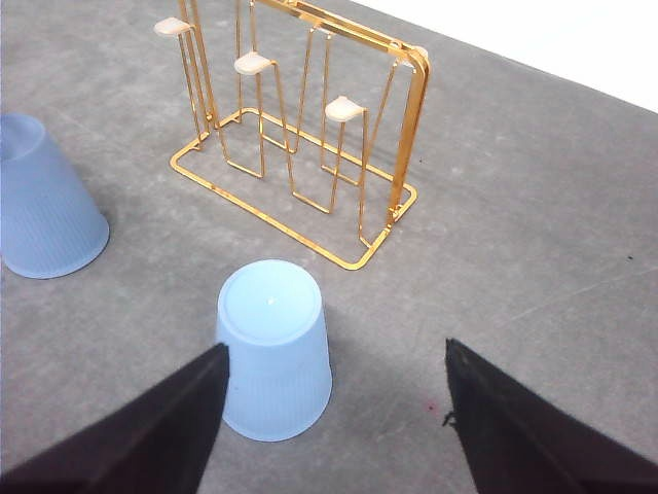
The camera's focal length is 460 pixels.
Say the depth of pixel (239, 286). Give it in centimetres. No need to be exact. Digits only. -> 26
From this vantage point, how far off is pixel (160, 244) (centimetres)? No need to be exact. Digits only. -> 41
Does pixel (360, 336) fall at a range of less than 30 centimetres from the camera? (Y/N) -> N
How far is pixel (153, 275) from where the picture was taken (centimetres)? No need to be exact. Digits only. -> 39
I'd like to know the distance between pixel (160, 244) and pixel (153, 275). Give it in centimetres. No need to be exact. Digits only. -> 3
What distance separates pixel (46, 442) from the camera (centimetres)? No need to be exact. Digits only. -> 30
